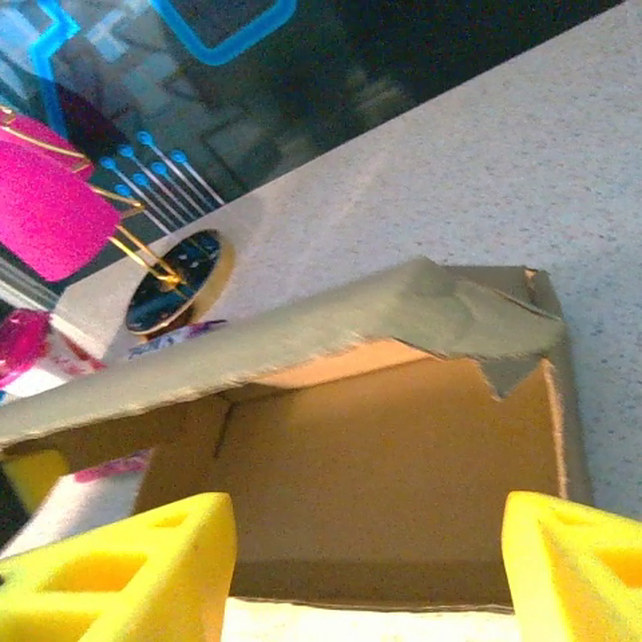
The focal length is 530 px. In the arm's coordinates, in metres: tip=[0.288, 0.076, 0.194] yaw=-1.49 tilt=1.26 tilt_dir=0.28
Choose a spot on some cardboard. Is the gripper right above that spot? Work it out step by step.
Cardboard: at (368, 417)
Spot straight below the gripper: below the image
Offset right in the image ≈ -0.107 m
Offset up in the image ≈ 0.156 m
Image right, in the arm's axes = (cos(yaw), sin(yaw)) = (cos(-1.49), sin(-1.49)) = (0.081, -0.997)
Image up, in the arm's axes = (-sin(yaw), cos(yaw)) = (0.997, 0.081)
Move = offset right × image right + offset up × image up = -0.107 × (0.081, -0.997) + 0.156 × (0.997, 0.081) = (0.147, 0.119) m
Target = tip + move = (0.288, 0.076) + (0.147, 0.119) = (0.435, 0.195) m
Length of the move = √(0.147² + 0.119²) = 0.189 m
Lined up (within 0.02 m)? 0.189 ≥ 0.02, so no
